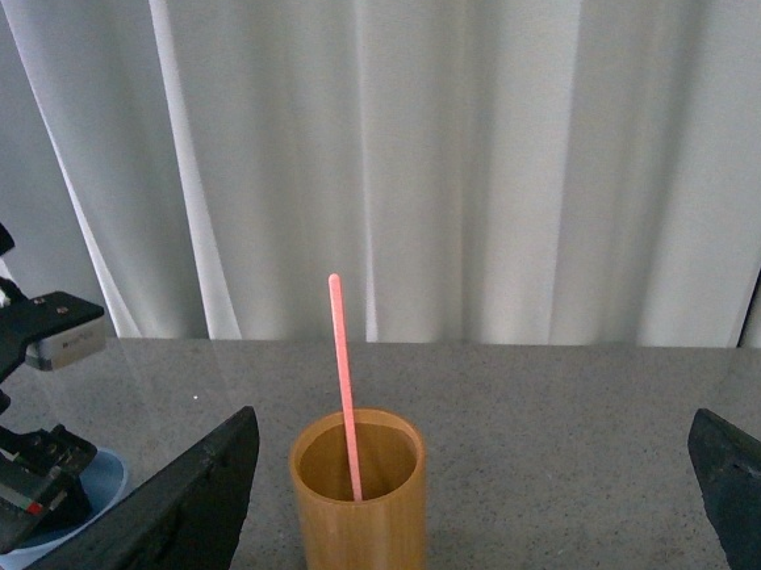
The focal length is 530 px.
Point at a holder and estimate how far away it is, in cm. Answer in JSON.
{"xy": [359, 522], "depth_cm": 28.5}
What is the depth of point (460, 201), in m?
0.58
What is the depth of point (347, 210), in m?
0.60
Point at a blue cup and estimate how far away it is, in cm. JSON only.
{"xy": [96, 483], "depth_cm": 34.3}
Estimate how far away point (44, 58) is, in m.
0.48
